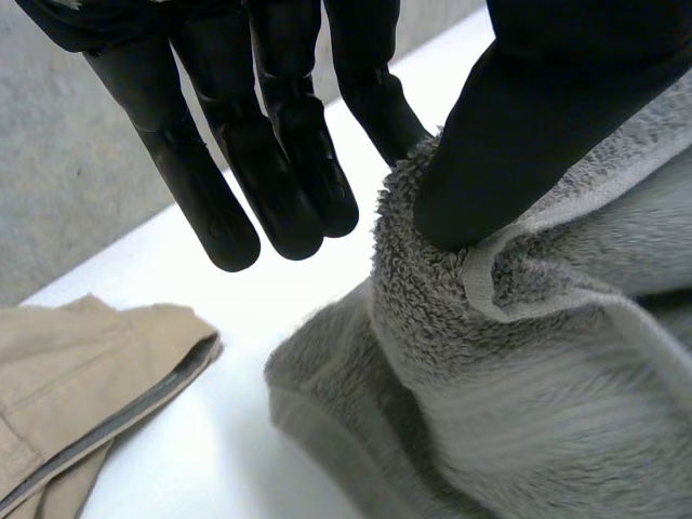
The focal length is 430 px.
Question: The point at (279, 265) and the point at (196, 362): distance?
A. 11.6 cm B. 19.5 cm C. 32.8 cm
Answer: A

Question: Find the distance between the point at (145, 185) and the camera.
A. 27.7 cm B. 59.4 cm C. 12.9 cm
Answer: B

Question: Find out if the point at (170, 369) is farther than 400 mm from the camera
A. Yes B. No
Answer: B

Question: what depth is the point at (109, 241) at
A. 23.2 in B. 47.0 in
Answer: A

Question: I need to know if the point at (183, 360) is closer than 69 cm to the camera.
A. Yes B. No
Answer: A

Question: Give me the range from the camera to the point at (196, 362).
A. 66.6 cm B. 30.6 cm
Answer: B

